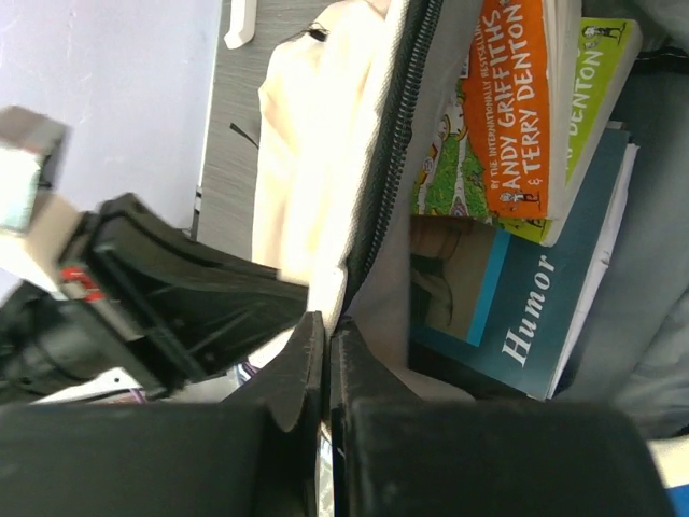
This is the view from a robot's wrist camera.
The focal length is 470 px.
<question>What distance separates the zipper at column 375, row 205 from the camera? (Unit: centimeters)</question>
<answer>around 13.0cm</answer>
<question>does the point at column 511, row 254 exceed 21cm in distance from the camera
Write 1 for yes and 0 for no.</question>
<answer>1</answer>
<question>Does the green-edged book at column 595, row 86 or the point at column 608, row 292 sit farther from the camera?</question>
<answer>the point at column 608, row 292</answer>
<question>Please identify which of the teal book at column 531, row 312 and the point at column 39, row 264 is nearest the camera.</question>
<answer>the point at column 39, row 264</answer>
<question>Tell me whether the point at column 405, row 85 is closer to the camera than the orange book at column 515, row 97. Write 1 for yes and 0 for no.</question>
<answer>1</answer>
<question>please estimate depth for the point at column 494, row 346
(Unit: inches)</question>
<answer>around 11.2in</answer>
